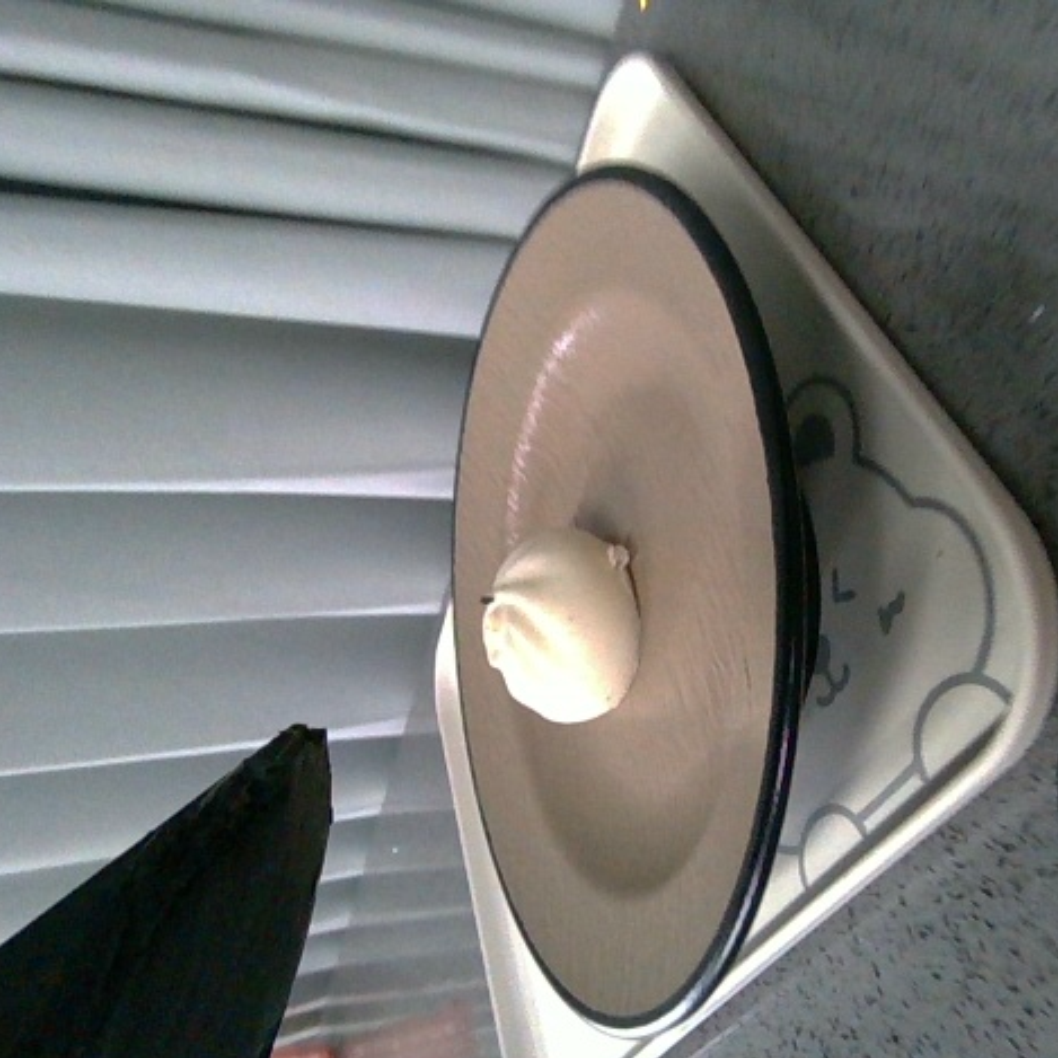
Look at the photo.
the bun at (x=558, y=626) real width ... 4cm
